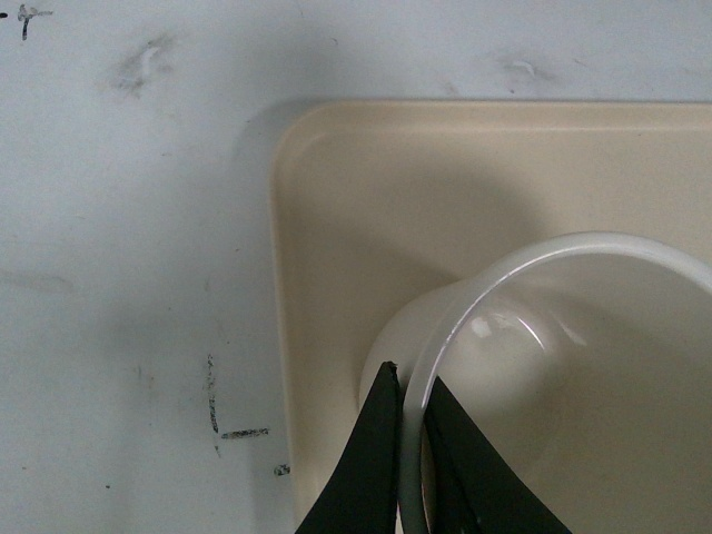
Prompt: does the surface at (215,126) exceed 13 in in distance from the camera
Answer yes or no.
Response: No

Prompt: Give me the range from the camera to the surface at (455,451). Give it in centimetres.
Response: 7.2 cm.

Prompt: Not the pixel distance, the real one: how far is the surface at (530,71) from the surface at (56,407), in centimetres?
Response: 24.3 cm

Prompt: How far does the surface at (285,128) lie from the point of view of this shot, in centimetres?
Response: Estimated at 18.3 cm.

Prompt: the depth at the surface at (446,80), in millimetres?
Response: Somewhere near 203 mm.

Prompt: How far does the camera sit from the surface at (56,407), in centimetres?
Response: Looks like 14.8 cm.

